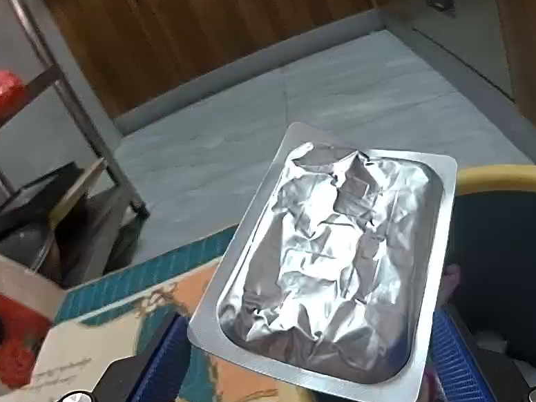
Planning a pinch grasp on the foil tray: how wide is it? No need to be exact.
64 millimetres
